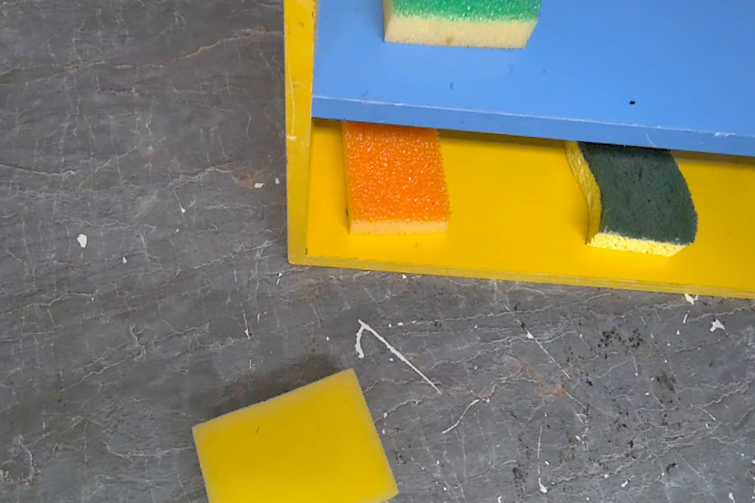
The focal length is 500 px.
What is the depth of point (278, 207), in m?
0.372
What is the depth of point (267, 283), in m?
0.348
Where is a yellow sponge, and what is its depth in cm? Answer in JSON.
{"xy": [293, 467], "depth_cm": 27.3}
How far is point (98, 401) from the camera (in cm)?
31.0
